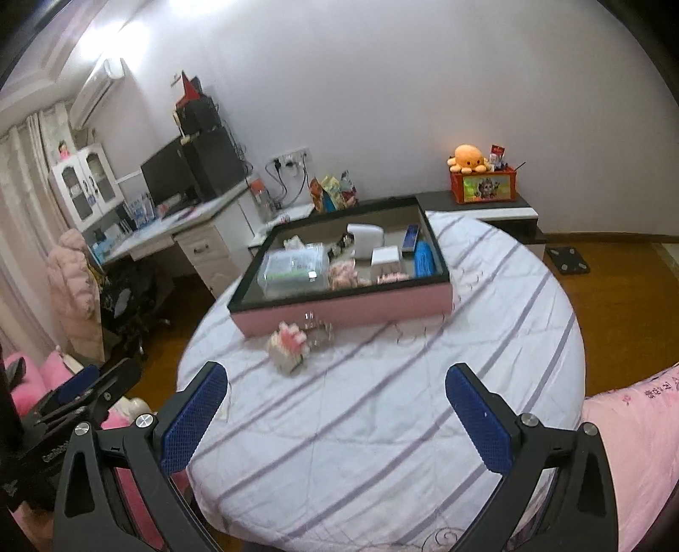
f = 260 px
Q1. Say whether the point at (505, 115) sits closer to the lens than the point at (167, 113) does. Return a boolean.
A1. True

Q2. Find the distance between the point at (398, 499) and the point at (505, 115). [m] Digits only.
A2. 1.575

Q3. The point at (138, 210) vs the point at (469, 426): is the first one nearer the camera? Return a boolean.
A3. False

Q4. What's the spatial distance between the point at (138, 210) and the point at (465, 491) in m? Digits only.
A4. 2.614

Q5. I'd like the distance from the camera to the point at (398, 499). [m] Digits only.
A5. 0.154

Q6. the point at (465, 491) or the point at (189, 232) nearer to camera
A6. point at (465, 491)

Q7. Length of the straight line joining the point at (189, 232) and the point at (167, 113) in m? Digits only.
A7. 1.023

